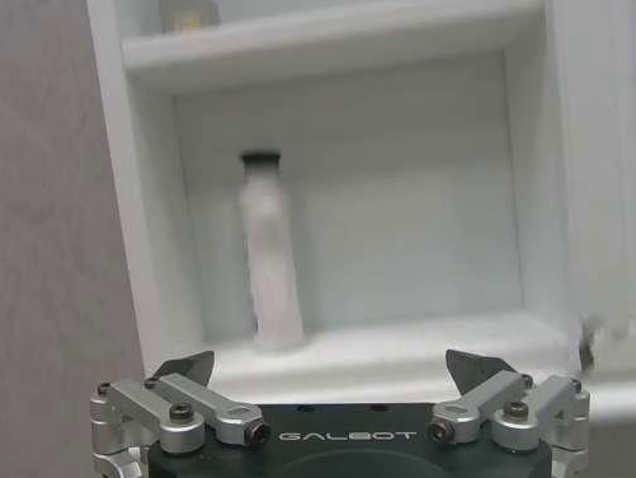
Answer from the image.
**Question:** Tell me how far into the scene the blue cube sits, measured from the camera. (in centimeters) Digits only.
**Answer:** No blue cube visible

